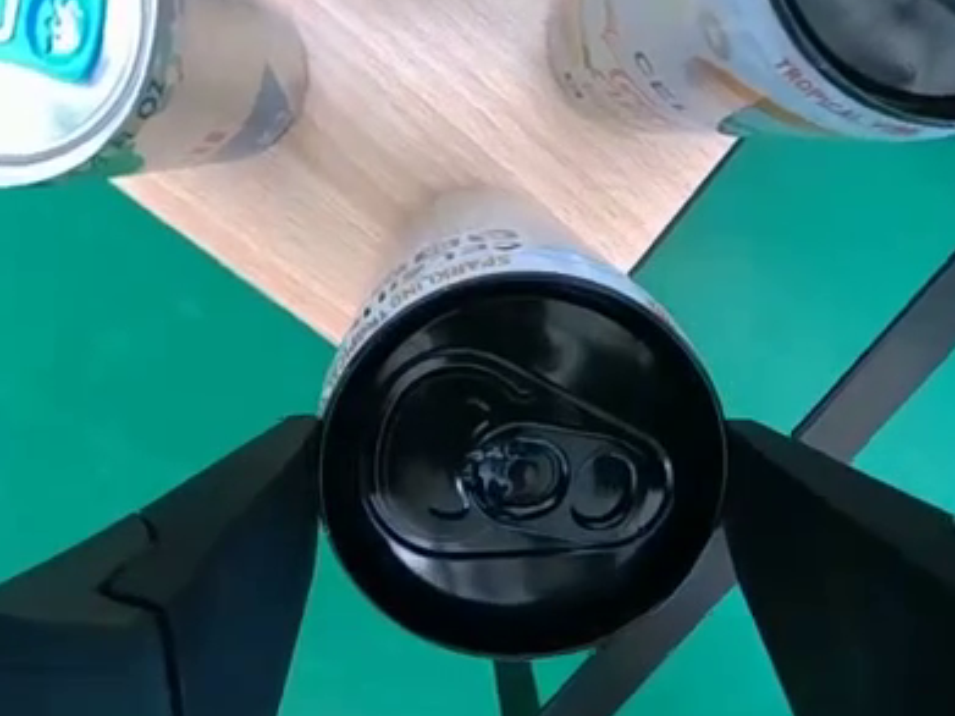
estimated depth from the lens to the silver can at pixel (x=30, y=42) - 4 inches
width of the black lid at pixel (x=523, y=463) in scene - 2 inches
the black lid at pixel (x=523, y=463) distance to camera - 4 inches
